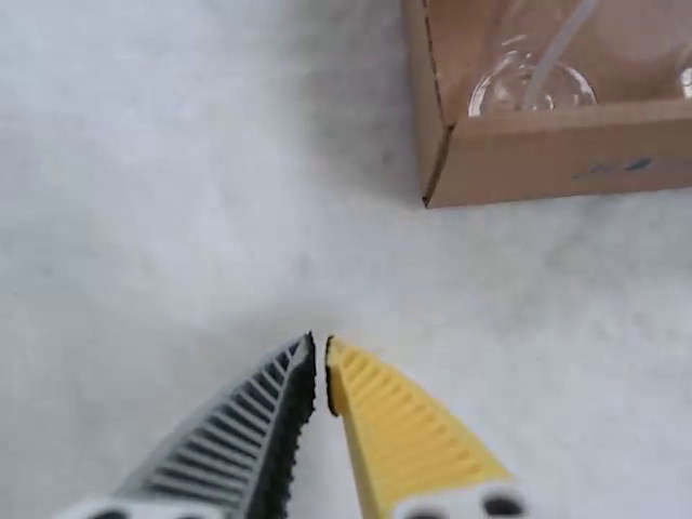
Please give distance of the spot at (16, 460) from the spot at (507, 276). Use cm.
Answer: 17.8
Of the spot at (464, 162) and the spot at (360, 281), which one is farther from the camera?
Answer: spot at (360, 281)
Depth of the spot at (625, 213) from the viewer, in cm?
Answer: 16.7
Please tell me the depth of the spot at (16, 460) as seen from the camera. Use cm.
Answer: 16.7
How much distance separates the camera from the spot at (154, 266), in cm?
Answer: 17.3
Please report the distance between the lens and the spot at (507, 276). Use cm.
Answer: 16.6
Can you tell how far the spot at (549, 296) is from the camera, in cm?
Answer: 16.5
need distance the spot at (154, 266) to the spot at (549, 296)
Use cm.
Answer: 13.6
